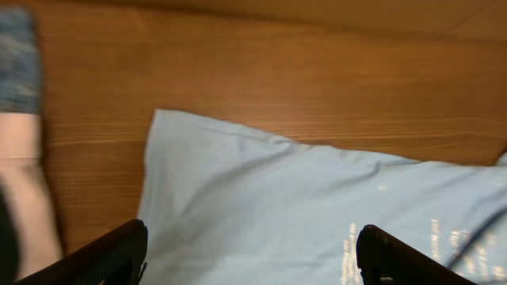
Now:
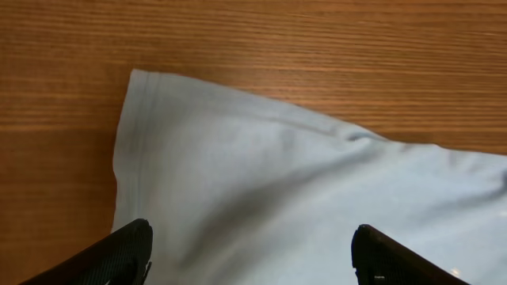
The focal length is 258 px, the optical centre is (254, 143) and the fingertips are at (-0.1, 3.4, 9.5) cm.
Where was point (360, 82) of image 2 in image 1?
[283, 112]
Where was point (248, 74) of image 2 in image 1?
[218, 109]
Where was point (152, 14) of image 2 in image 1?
[164, 81]
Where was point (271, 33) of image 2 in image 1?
[231, 88]
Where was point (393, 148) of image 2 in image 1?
[302, 148]
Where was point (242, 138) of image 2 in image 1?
[215, 145]
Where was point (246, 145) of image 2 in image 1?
[218, 149]
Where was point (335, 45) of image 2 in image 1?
[268, 93]
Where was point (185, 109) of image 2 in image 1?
[184, 130]
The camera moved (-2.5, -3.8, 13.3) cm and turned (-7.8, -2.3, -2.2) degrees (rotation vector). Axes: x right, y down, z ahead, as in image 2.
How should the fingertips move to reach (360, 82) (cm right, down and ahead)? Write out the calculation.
Match in image 1: (283, 112)
Lens distortion: small
With the camera's turn undone = (283, 112) rotated by (7.8, 2.3, 2.2) degrees = (296, 77)
Parallax in x = 296 − 360 = -64 px
Pixels from centre = 296 − 254 = 42 px
Depth = (focal length × move right − pixels from centre × move ahead) ÷ parallax = (258 × (-2.5) − 42 × 13.3) ÷ (-64) = (-645 − 558.6) ÷ (-64) = -1203.6 ÷ (-64) = 18.8 cm
Right of the camera = (x − centre x) × depth ÷ focal length = (360 − 254) × 18.8 ÷ 258 = 7.7 cm
Down from the camera = (y − centre y) × depth ÷ focal length = (82 − 143) × 18.8 ÷ 258 = -4.4 cm
Offset = (right, down, depth) − fingertips = (7.7, -4.4, 18.8) − (-0.1, 3.4, 9.5) = (7.8, -7.8, 9.3) cm
Would the fingertips close on that exact spot? no
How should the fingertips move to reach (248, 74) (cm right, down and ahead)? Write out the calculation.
Match in image 1: (218, 109)
Lens distortion: small
With the camera's turn undone = (218, 109) rotated by (7.8, 2.3, 2.2) degrees = (230, 71)
Parallax in x = 230 − 248 = -18 px
Pixels from centre = 230 − 254 = -24 px
Depth = (focal length × move right − pixels from centre × move ahead) ÷ parallax = (258 × (-2.5) − (-24) × 13.3) ÷ (-18) = (-645 − (-319.2)) ÷ (-18) = -325.8 ÷ (-18) = 18.1 cm
Right of the camera = (x − centre x) × depth ÷ focal length = (248 − 254) × 18.1 ÷ 258 = -0.4 cm
Down from the camera = (y − centre y) × depth ÷ focal length = (74 − 143) × 18.1 ÷ 258 = -4.8 cm
Offset = (right, down, depth) − fingertips = (-0.4, -4.8, 18.1) − (-0.1, 3.4, 9.5) = (-0.3, -8.2, 8.6) cm
Would the fingertips close on that exact spot? no
